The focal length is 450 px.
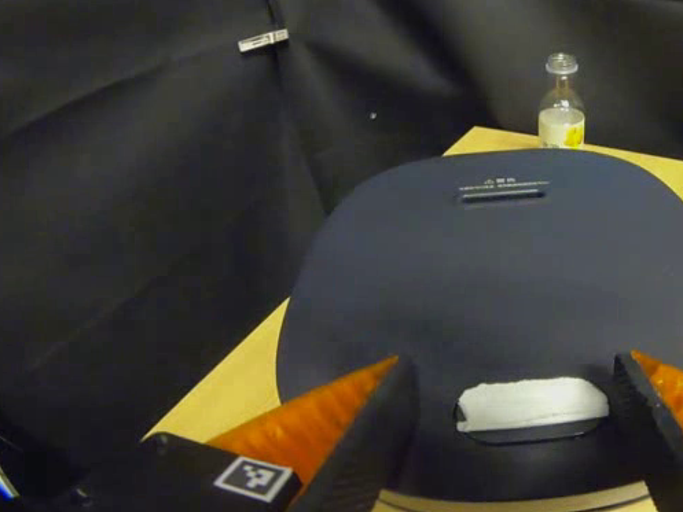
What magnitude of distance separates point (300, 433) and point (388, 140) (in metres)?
0.817

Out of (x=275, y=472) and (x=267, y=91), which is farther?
(x=267, y=91)

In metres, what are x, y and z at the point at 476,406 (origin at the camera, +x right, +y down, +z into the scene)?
(0.048, 0.071, 0.163)

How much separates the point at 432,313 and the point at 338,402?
87mm

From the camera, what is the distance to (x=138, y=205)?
2.430 feet

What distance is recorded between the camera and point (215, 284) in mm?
904

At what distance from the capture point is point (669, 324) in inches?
6.06

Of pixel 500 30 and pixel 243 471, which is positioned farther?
pixel 500 30

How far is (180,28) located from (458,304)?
2.459 feet

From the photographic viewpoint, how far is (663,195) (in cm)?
20.3

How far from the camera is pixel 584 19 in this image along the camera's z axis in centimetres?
47.7

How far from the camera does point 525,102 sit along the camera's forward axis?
2.060 ft

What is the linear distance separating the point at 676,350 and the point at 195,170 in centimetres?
81.0

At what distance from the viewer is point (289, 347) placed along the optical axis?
0.707ft

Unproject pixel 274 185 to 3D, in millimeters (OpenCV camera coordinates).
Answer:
(-149, -161, 929)

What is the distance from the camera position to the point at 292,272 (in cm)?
103.2
